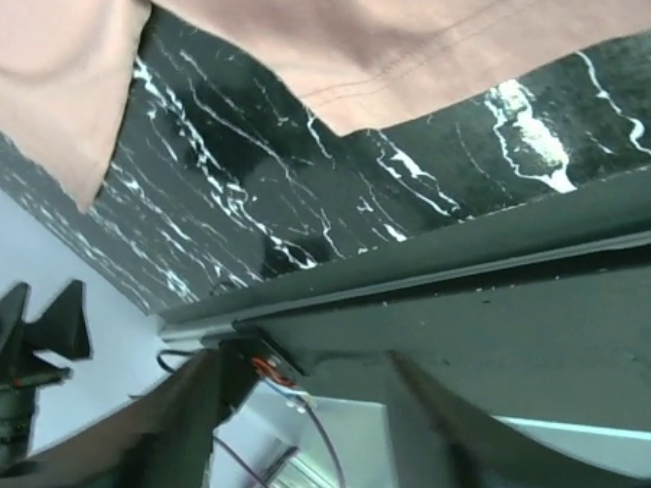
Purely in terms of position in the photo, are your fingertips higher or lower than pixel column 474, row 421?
higher
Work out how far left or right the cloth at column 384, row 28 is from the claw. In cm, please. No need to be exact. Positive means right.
+3
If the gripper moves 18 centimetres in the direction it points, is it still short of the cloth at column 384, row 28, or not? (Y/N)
N
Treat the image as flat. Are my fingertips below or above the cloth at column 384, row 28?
below
